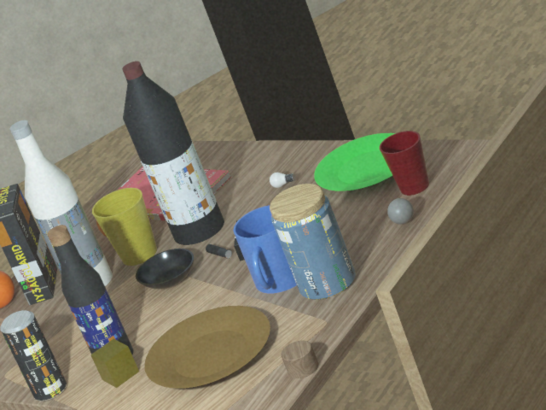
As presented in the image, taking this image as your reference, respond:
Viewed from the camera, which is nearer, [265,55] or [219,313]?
[219,313]

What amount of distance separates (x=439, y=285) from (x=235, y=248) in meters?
0.655

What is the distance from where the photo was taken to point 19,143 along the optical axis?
2.827m

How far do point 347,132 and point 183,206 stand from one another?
214.5 centimetres

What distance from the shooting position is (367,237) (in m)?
2.795

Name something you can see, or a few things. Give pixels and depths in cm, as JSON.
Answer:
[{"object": "cup", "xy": [126, 225], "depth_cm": 291.7}, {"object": "bottle", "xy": [56, 202], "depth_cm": 285.2}]

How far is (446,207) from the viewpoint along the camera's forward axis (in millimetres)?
2281

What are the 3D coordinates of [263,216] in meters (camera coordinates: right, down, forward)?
(-0.015, 0.018, 2.779)

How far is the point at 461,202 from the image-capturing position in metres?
2.293

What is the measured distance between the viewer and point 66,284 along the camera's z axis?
104.57 inches

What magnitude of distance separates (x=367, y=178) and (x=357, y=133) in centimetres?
219.8

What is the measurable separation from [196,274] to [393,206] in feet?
1.103

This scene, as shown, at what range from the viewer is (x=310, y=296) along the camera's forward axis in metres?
2.686

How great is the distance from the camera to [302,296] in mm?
2713

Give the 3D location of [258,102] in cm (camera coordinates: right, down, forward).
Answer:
(-3.9, -26.6, 476.7)

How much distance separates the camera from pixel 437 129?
500.2 centimetres

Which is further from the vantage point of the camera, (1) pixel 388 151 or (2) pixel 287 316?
(1) pixel 388 151
